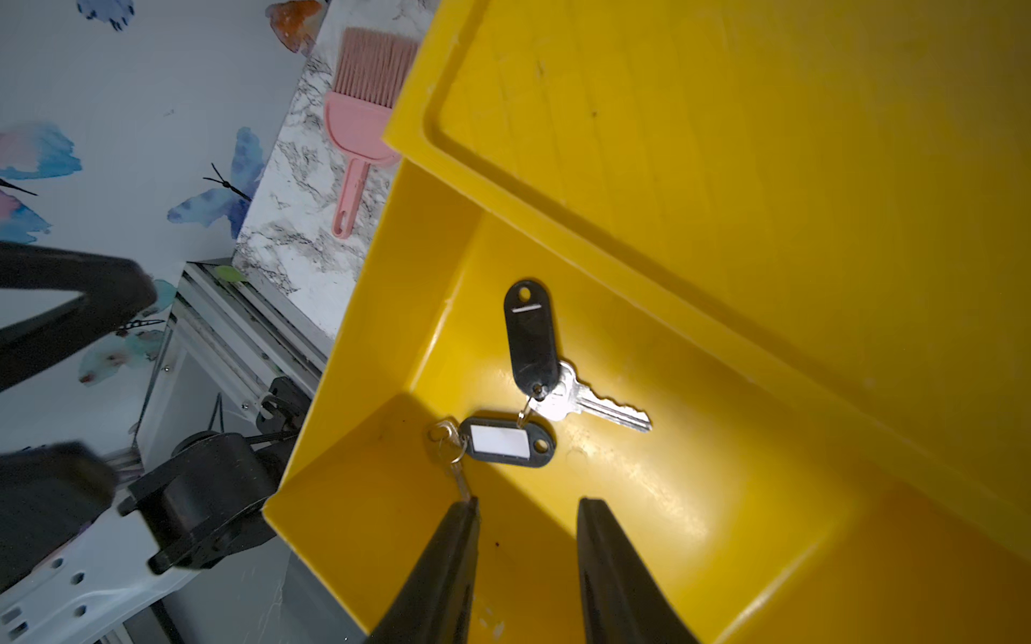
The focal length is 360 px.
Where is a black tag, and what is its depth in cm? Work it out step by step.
Position in the image: (528, 305)
Edge pixels: (509, 343), (554, 337)
Size in pixels = sqrt((554 - 509)^2 + (343 - 337)^2) = 45 px
Physical size ≈ 2.1 cm
Distance = focal length * physical size / size in pixels = 360 * 2.1 / 45 = 16.8 cm
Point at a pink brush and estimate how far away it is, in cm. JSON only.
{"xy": [377, 57], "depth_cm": 36.3}
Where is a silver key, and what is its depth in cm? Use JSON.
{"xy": [571, 399], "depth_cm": 15.7}
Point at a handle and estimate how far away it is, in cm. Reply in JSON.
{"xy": [356, 173], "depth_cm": 37.5}
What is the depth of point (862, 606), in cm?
10.7
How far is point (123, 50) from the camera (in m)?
0.33
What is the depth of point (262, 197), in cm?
42.4
